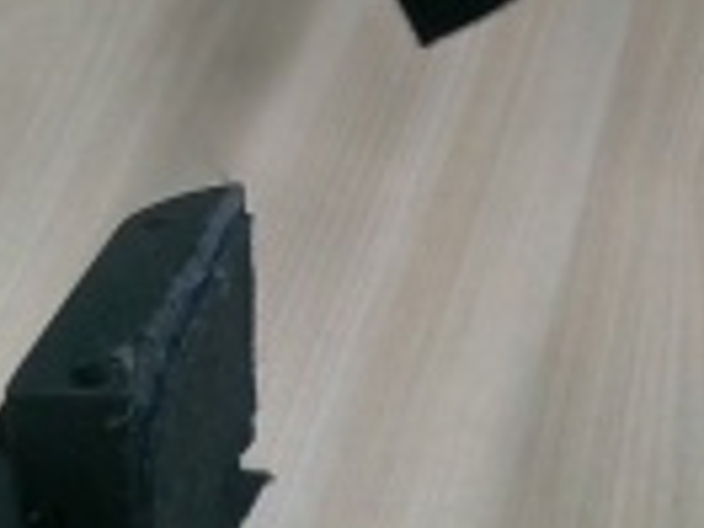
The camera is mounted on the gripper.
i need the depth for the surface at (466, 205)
0.225m
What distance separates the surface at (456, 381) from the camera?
0.205m
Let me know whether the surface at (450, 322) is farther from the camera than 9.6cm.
Yes
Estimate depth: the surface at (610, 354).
0.204m
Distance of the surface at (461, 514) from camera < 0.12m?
No
